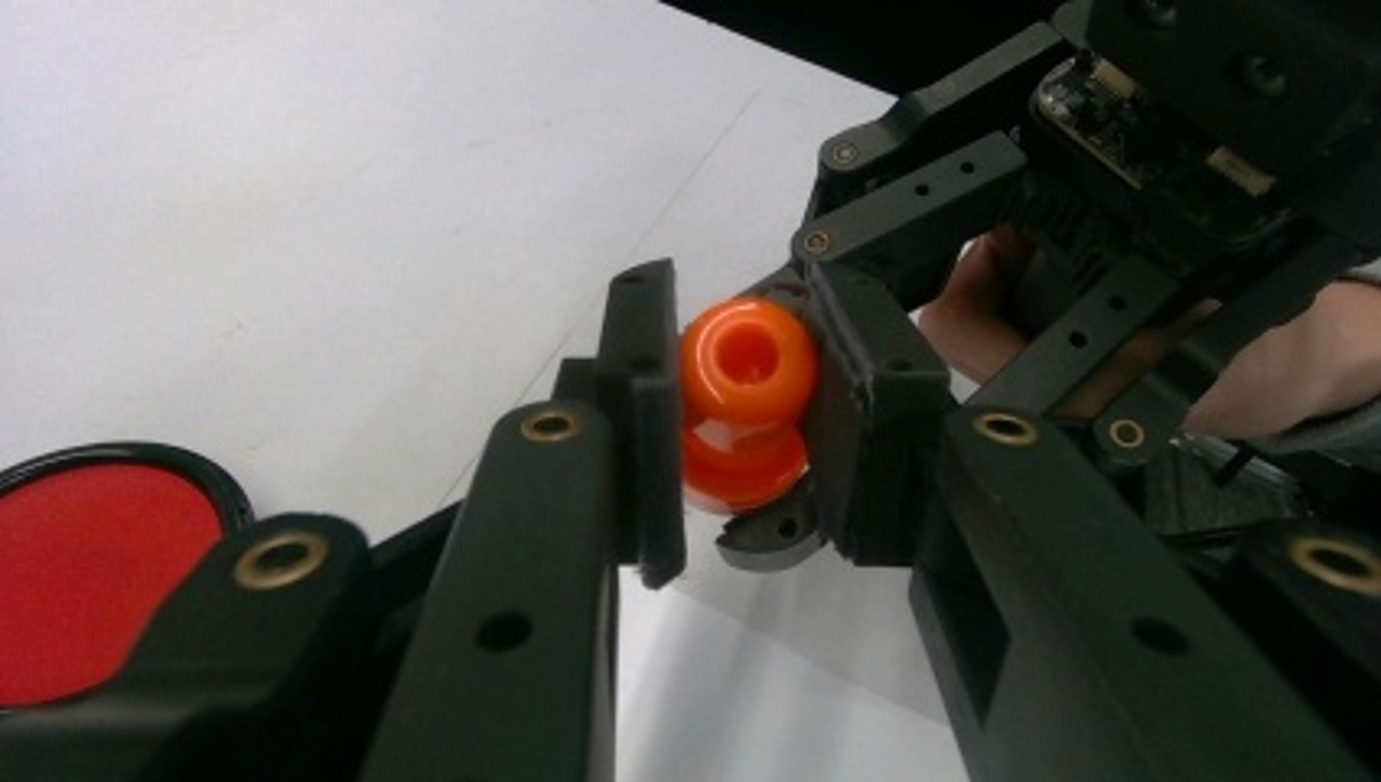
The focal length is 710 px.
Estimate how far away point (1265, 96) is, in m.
0.103
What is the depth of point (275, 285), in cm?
23.0
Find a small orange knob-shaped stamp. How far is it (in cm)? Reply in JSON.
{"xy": [744, 343], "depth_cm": 10.7}
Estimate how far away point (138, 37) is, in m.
0.292
